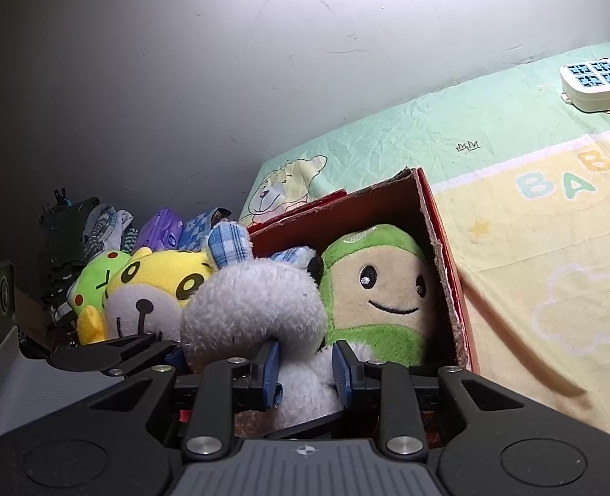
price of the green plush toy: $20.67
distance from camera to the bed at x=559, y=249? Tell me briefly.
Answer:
Relative to the camera, the bed at x=559, y=249 sits at a depth of 235 mm.
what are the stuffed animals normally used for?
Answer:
playing with or cuddling
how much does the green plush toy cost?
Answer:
the green plush toy costs $20.67.
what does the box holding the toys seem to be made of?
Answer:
it looks like it's made of cardboard.
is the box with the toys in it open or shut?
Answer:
open at the top
